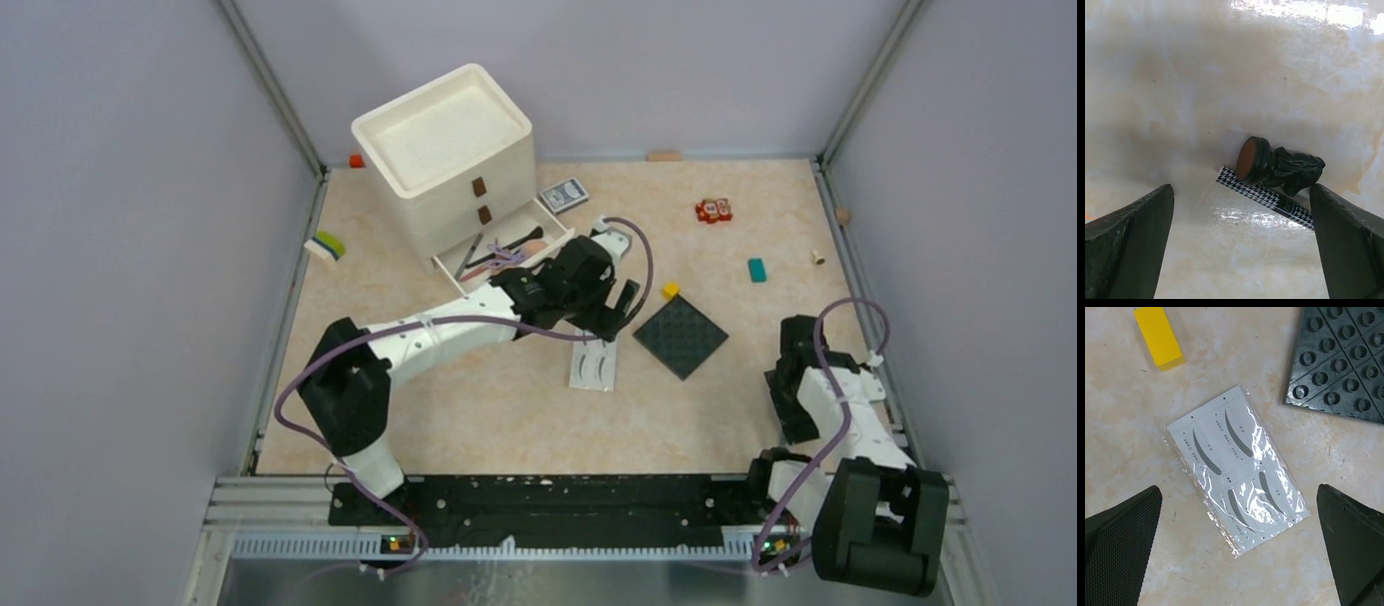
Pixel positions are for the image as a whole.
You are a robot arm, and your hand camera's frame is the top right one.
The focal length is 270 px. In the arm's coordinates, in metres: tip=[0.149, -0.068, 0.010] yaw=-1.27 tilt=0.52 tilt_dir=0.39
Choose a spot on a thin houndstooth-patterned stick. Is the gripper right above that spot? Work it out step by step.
Thin houndstooth-patterned stick: pixel (1265, 195)
Spot straight below the gripper: (1241, 188)
Error right in the image ≈ 0.013 m
Error up in the image ≈ -0.003 m
Image right, in the arm's axes = (cos(yaw), sin(yaw)) = (cos(-1.27), sin(-1.27)) = (0.296, -0.955)
Image up, in the arm's axes = (-sin(yaw), cos(yaw)) = (0.955, 0.296)
Move = error right × image right + error up × image up = 0.013 × (0.296, -0.955) + (-0.003) × (0.955, 0.296) = (0.001, -0.013) m
Goal = tip + move = (0.149, -0.068) + (0.001, -0.013) = (0.150, -0.081) m
Distance to move = √(0.001² + (-0.013)²) = 0.013 m
Lined up (within 0.02 m)? 0.013 < 0.02, so yes
